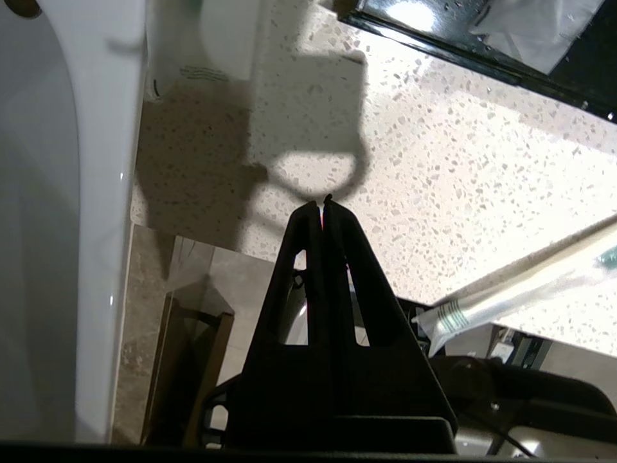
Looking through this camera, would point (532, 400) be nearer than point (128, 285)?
Yes

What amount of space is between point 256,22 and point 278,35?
0.046ft

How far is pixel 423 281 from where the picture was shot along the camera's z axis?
30.9cm

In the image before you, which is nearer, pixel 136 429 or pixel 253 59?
pixel 253 59

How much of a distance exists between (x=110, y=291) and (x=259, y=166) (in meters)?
0.456

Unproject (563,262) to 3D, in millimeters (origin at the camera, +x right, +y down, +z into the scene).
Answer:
(167, 20, 282)

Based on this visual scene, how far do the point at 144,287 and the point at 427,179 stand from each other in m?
0.504

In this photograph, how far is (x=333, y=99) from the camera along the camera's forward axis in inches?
9.91

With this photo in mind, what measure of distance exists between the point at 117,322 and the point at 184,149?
0.493 m

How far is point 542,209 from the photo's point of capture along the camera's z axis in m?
0.280

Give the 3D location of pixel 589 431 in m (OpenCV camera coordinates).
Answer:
(0.268, 0.191, 0.408)

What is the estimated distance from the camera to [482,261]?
30.0 cm

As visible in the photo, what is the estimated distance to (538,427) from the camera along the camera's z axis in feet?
1.306

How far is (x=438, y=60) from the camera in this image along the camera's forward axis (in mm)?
240

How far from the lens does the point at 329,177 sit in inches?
10.80

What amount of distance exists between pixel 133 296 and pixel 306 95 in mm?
514

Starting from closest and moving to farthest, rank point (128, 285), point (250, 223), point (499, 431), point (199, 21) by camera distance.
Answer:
point (199, 21)
point (250, 223)
point (499, 431)
point (128, 285)

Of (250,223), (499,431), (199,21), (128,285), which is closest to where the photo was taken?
(199,21)

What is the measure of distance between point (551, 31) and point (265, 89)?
152 millimetres

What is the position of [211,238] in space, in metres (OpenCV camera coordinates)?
(-0.070, 0.005, 0.296)

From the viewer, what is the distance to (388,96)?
9.84 inches

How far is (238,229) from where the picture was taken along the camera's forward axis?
11.54 inches
